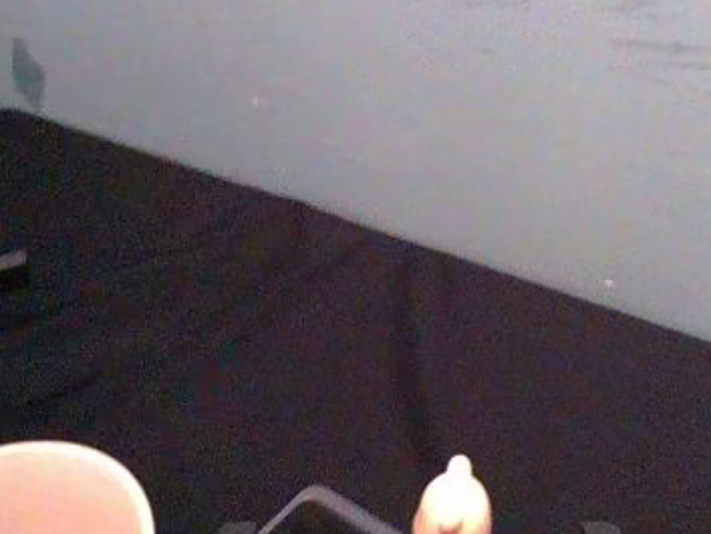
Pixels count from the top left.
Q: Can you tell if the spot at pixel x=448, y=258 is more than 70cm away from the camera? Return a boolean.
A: False
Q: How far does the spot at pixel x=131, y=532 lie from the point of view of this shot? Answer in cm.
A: Roughly 30.5cm.
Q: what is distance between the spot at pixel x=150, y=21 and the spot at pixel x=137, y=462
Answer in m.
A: Roughly 0.377m.
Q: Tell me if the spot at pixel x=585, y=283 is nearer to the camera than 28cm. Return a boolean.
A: False
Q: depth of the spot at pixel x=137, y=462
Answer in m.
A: Roughly 0.411m.
